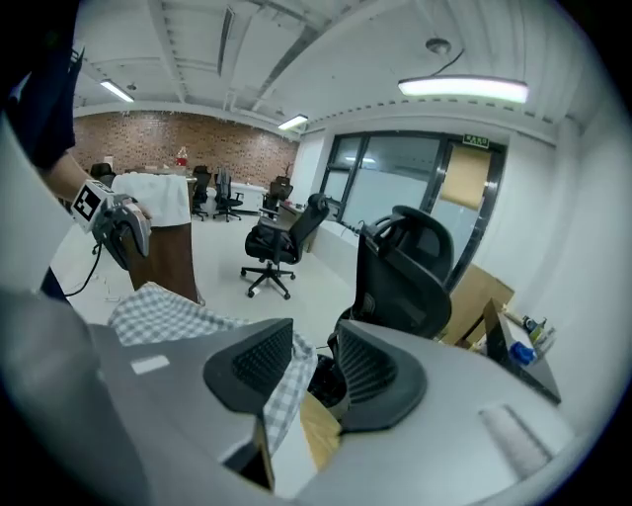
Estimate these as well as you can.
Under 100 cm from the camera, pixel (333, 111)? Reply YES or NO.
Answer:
NO.
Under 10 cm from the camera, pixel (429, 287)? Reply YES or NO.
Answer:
NO.
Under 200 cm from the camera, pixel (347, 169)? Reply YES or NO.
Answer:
NO.
